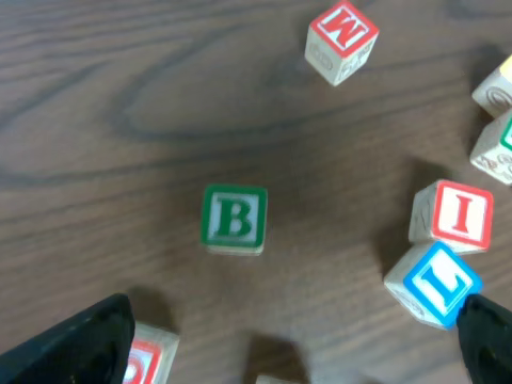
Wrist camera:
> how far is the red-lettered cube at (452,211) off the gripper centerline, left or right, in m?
0.081 meters right
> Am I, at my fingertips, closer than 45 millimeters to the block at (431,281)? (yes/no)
No
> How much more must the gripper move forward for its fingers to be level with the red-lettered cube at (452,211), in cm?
Approximately 8.2 centimeters
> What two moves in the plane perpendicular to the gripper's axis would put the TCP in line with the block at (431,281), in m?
0.067 meters right, 0.039 meters down
